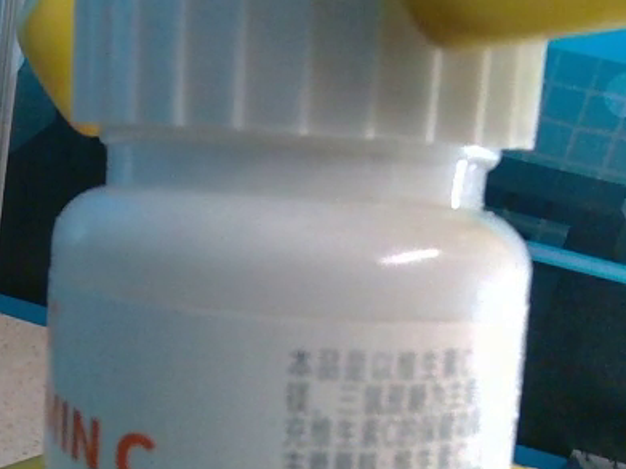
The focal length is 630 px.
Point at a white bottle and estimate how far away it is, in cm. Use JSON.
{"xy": [290, 290], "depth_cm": 4.4}
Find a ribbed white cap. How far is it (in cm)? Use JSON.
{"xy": [240, 10], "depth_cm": 4.5}
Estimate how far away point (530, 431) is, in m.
0.685
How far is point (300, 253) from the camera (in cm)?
4.5
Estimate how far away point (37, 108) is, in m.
0.711
